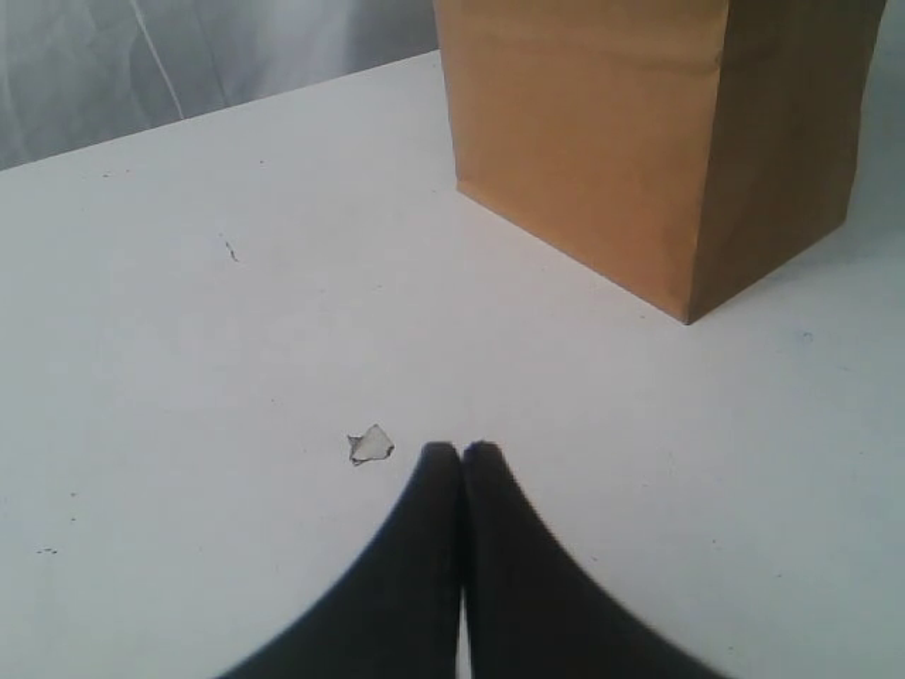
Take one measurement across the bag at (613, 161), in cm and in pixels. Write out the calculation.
Real span ≈ 23.5 cm
Endpoints: (457, 161), (856, 161)
Span in pixels = 856 − 457 = 399 px
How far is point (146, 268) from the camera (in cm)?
47.4
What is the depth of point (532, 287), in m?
0.41
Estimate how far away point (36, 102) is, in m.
0.70
